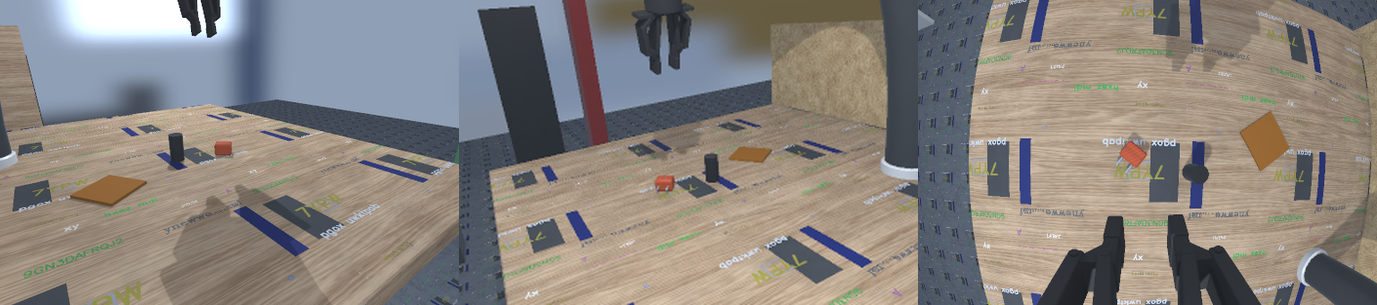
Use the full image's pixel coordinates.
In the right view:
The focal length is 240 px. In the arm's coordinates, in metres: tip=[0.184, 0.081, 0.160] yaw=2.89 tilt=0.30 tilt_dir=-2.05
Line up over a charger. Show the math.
Charger: at (1132, 155)
Where the gripper would land: (1134, 186)
Error right in the image: about -0.002 m
Error up in the image: about 0.049 m
Image right, in the arm's axes = (cos(yaw), sin(yaw)) = (cos(2.89), sin(2.89)) = (-0.969, 0.249)
Image up, in the arm's axes = (-sin(yaw), cos(yaw)) = (-0.249, -0.969)
Move = error right * image right + error up * image up = -0.002 * (-0.969, 0.249) + 0.049 * (-0.249, -0.969) = (-0.010, -0.048) m
New position = tip + move = (0.184, 0.081) + (-0.010, -0.048) = (0.174, 0.033) m
Distance to move = sqrt((-0.010)^2 + (-0.048)^2) = 0.049 m
Lined up before the move (within 0.02 m)? 0.049 >= 0.02, so no
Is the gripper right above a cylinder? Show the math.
Cylinder: at (1195, 174)
Where the gripper would land: (1134, 186)
Error right in the image: about 0.088 m
Error up in the image: about 0.020 m
Image right, in the arm's axes = (cos(yaw), sin(yaw)) = (cos(2.89), sin(2.89)) = (-0.969, 0.249)
Image up, in the arm's axes = (-sin(yaw), cos(yaw)) = (-0.249, -0.969)
Move = error right * image right + error up * image up = 0.088 * (-0.969, 0.249) + 0.020 * (-0.249, -0.969) = (-0.090, 0.003) m
New position = tip + move = (0.184, 0.081) + (-0.090, 0.003) = (0.094, 0.084) m
Distance to move = sqrt((-0.090)^2 + 0.003^2) = 0.090 m
Lined up (within 0.02 m)? 0.090 >= 0.02, so no
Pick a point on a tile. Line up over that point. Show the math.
Tile: at (1265, 140)
Where the gripper would land: (1134, 186)
Error right in the image: about 0.238 m
Error up in the image: about 0.073 m
Image right, in the arm's axes = (cos(yaw), sin(yaw)) = (cos(2.89), sin(2.89)) = (-0.969, 0.249)
Image up, in the arm's axes = (-sin(yaw), cos(yaw)) = (-0.249, -0.969)
Move = error right * image right + error up * image up = 0.238 * (-0.969, 0.249) + 0.073 * (-0.249, -0.969) = (-0.249, -0.011) m
New position = tip + move = (0.184, 0.081) + (-0.249, -0.011) = (-0.065, 0.070) m
Distance to move = sqrt((-0.249)^2 + (-0.011)^2) = 0.249 m
Lined up before the move (within 0.02 m)? 0.249 >= 0.02, so no
